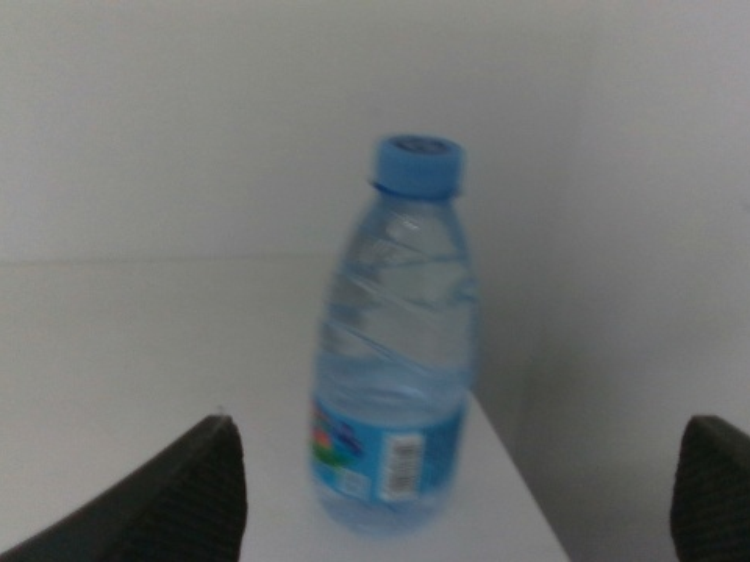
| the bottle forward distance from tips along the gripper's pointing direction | 14 centimeters |
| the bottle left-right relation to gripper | Left |
